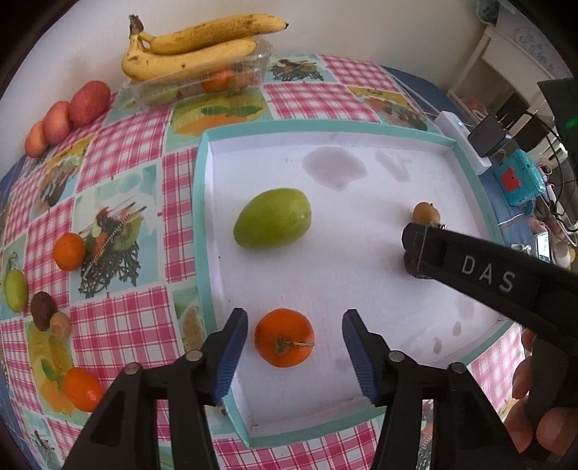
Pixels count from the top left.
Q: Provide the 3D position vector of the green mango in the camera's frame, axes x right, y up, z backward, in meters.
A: (-0.012, 0.021, -0.128)
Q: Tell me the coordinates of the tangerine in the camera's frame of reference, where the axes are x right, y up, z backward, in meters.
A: (-0.005, -0.045, -0.113)
